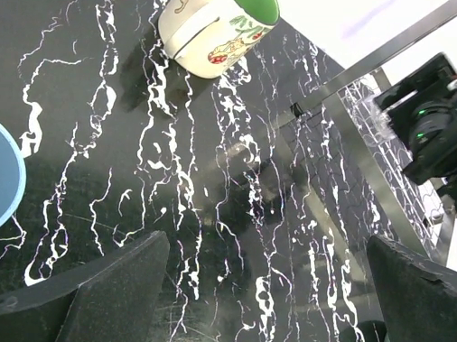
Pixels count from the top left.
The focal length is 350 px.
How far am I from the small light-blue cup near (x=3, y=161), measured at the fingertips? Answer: Estimated at 143 mm.
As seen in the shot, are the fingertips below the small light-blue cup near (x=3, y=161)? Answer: Yes.
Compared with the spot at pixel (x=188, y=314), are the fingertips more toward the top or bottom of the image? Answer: The fingertips are closer to the top edge than the spot at pixel (x=188, y=314).
